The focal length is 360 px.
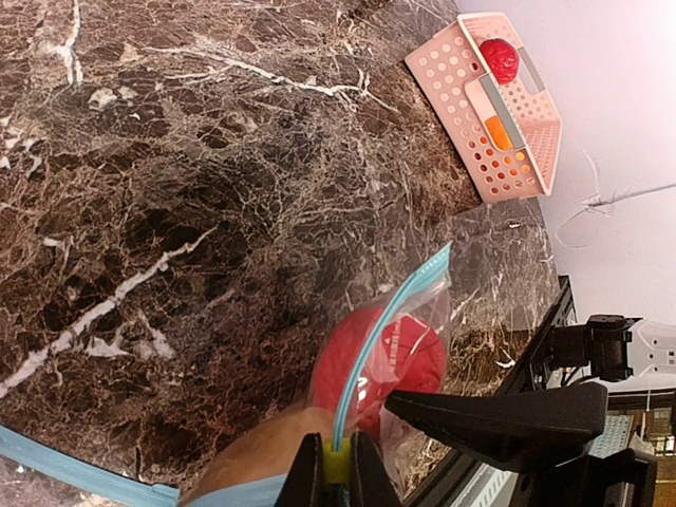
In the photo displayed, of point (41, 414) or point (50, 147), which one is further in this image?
point (50, 147)

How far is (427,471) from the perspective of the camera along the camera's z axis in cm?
26.2

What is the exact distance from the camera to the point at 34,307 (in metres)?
0.124

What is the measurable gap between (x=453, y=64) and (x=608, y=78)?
413mm

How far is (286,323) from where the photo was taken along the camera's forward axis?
0.682 feet

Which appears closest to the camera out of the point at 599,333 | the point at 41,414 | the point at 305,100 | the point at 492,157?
the point at 41,414

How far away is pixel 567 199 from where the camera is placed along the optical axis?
22.81 inches

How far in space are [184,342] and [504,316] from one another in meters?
0.353

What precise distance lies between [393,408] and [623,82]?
68.3 cm

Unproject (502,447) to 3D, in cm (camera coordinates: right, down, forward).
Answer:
(7.0, 7.8, 12.1)

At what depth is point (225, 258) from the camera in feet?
0.627

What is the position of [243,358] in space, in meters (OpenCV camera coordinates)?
(-0.046, 0.056, 0.186)

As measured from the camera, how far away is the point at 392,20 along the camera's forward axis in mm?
360

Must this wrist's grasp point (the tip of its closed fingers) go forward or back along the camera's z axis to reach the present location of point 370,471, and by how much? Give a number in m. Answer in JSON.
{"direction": "back", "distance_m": 0.023}

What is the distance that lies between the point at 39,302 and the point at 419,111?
0.357 meters

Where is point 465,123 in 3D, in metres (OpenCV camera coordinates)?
(0.143, -0.139, 0.346)

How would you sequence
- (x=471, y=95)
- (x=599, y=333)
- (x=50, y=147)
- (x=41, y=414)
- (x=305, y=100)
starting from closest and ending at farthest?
1. (x=41, y=414)
2. (x=50, y=147)
3. (x=305, y=100)
4. (x=471, y=95)
5. (x=599, y=333)

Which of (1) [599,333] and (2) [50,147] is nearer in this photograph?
(2) [50,147]

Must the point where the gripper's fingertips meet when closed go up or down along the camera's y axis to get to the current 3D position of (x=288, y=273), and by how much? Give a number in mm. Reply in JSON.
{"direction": "up", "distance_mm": 43}

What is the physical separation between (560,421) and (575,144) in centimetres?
64.1

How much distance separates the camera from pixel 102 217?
15.2cm

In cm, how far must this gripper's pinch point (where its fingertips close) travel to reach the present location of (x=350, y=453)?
1.1

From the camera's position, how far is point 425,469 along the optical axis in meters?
0.260

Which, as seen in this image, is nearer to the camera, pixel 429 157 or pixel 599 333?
pixel 429 157

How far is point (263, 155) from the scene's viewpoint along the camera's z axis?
21.8cm

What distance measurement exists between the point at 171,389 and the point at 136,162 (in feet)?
0.383

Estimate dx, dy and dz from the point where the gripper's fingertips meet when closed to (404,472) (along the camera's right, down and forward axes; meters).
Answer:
(0.056, 0.117, 0.153)
